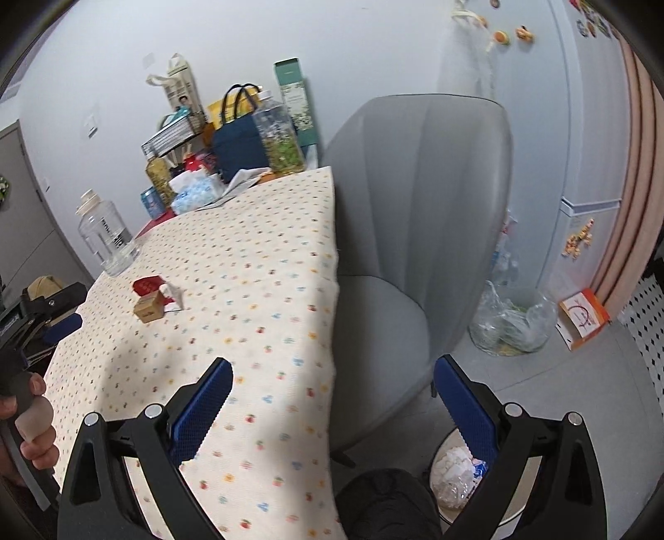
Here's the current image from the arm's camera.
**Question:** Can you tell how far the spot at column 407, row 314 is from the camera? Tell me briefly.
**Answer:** About 22.5 inches from the camera.

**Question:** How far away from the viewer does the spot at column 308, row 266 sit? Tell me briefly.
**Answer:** It's about 11.7 inches away.

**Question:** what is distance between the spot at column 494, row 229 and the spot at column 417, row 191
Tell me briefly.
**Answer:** They're about 8.9 inches apart.

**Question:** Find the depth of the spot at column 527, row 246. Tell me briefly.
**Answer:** Around 31.1 inches.

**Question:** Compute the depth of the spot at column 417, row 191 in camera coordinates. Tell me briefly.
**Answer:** It's 18.4 inches away.

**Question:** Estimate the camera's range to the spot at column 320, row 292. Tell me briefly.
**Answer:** I'd say 10.8 inches.

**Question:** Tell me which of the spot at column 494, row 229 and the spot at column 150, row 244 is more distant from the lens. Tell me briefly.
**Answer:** I'd go with the spot at column 150, row 244.

